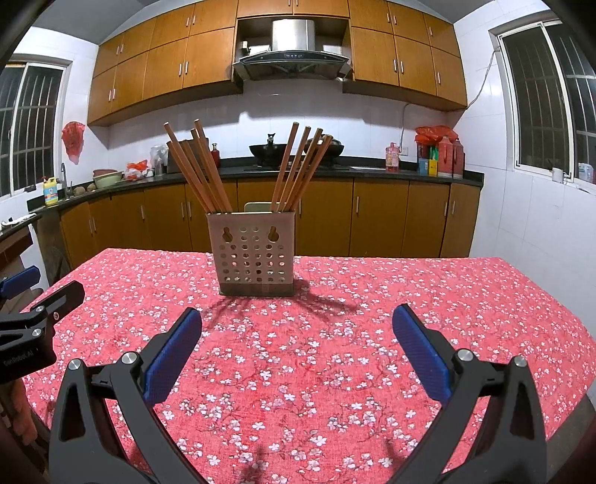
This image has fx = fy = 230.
The point at (402, 93) is at a depth of five feet.
Taking depth into account, the point at (186, 394) and the point at (262, 83) are seven feet apart.
From the camera, the point at (267, 75) is more distant than the point at (186, 394) by four feet.
The distance from the point at (141, 78) to the point at (393, 238) is eight feet.
The point at (393, 238) appears at a camera distance of five feet.
A string stretched from the point at (402, 93) to the point at (267, 75) would measure four feet.
From the viewpoint of this photo, the point at (141, 78) is four feet away.
